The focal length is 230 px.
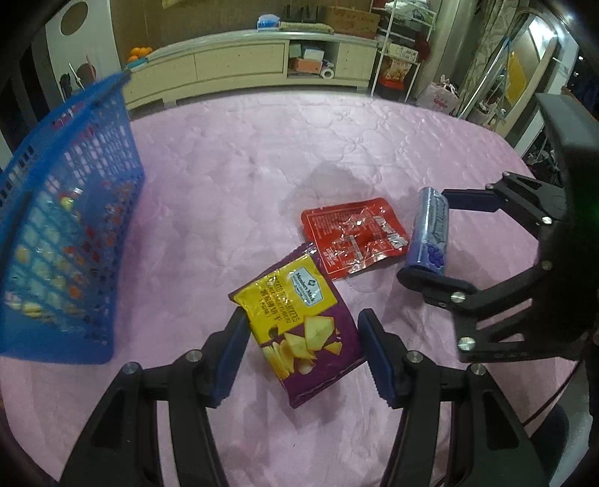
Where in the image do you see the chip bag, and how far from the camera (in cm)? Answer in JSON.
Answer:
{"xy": [300, 330], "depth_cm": 9.7}

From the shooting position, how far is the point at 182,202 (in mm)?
187

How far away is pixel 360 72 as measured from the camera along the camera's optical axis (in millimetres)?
1126

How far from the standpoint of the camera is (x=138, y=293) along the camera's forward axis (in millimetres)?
143

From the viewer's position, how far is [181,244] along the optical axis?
6.57 inches

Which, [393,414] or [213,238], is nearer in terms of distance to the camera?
[393,414]

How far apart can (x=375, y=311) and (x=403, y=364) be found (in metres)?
0.09

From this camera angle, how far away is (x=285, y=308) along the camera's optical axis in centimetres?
10.0

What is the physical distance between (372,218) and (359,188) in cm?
4.2

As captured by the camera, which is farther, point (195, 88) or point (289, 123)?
point (195, 88)

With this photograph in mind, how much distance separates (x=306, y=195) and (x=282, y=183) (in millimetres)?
26

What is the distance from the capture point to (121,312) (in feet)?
0.44

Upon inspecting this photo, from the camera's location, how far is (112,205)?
0.14m

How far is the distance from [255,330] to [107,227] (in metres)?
0.15

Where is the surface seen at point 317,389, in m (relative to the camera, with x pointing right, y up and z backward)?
(0.006, -0.063, -0.091)

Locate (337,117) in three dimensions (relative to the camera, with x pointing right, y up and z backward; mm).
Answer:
(48, 187, -280)

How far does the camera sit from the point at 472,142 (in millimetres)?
312

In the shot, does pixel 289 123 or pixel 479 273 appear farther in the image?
pixel 289 123
